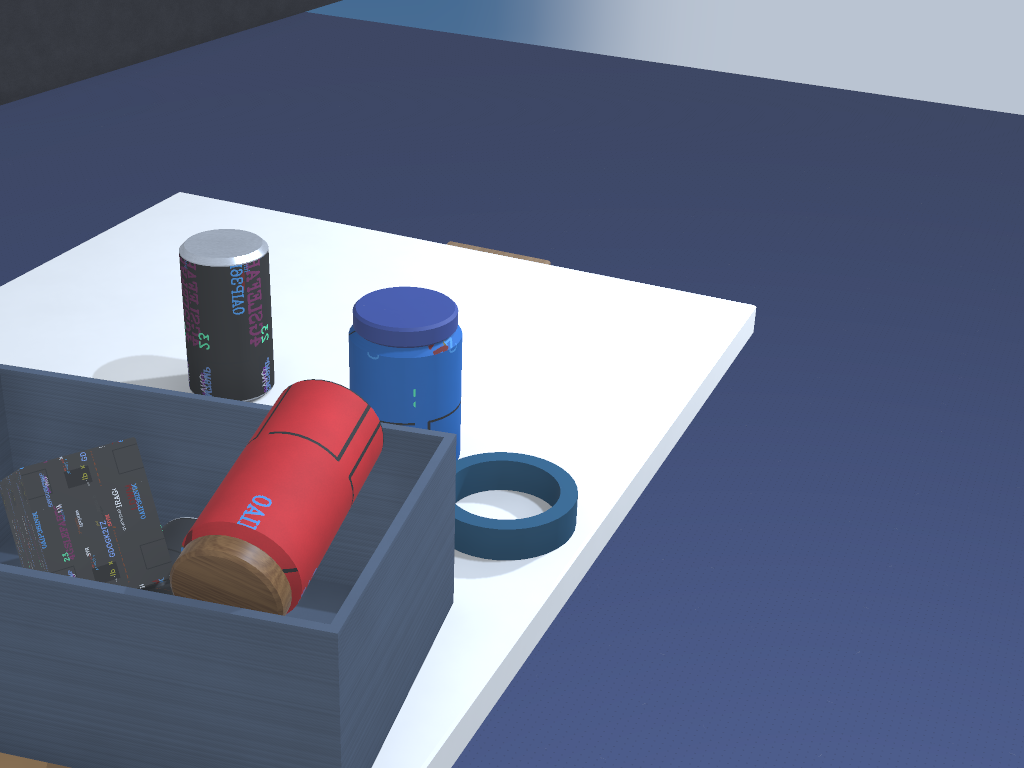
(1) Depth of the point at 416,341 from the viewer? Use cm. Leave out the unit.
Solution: 100.3
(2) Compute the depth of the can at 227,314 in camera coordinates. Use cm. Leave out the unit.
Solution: 110.9
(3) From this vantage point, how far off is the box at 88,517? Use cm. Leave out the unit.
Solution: 80.4
